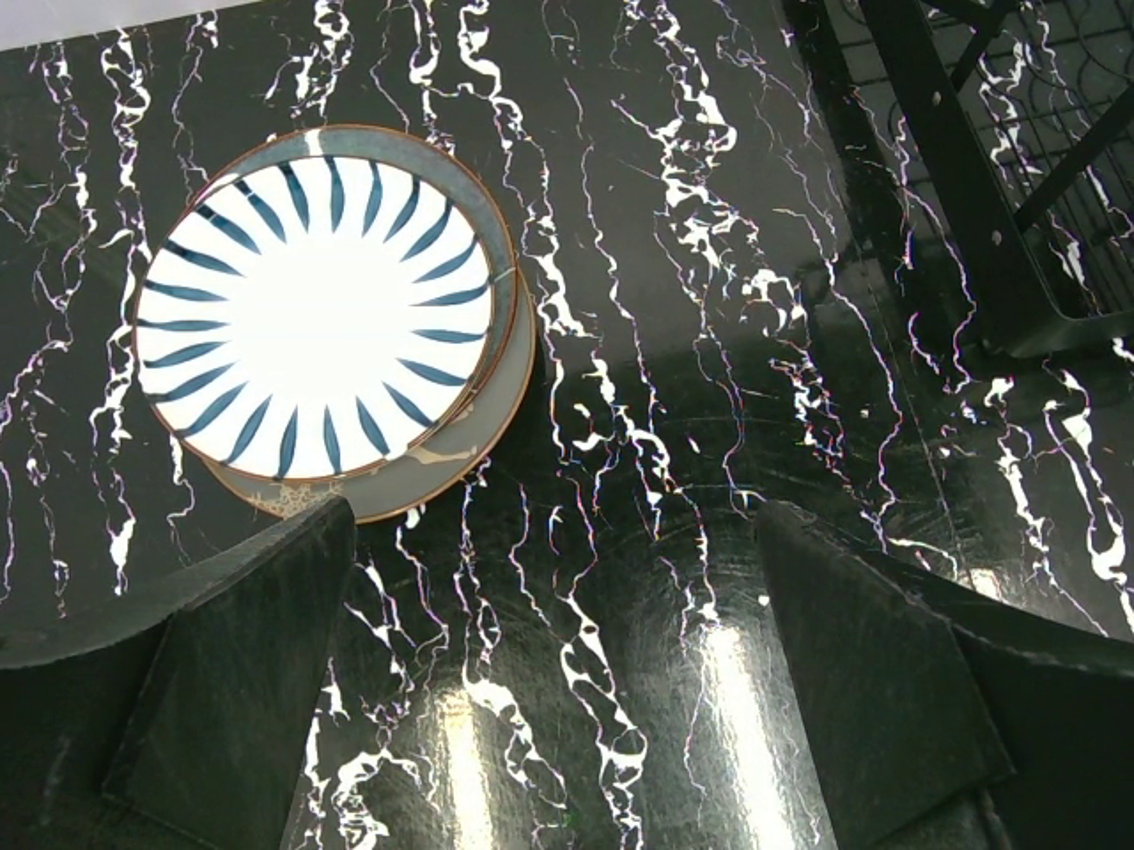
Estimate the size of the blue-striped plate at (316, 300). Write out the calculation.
Real span ≈ 19.7 cm
Edge pixels: (137, 317), (491, 317)
Span in the image = 491 − 137 = 354 px
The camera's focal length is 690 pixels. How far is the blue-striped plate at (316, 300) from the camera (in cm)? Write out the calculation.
Depth = focal length × real span ÷ span in the image = 690 × 19.7 ÷ 354 = 38.4 cm
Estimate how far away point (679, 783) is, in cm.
35.6
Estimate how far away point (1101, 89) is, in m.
0.460
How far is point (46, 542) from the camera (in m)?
0.412
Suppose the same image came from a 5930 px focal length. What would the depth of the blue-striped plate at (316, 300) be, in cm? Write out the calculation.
Depth = focal length × real span ÷ span in the image = 5930 × 19.7 ÷ 354 = 330.0 cm
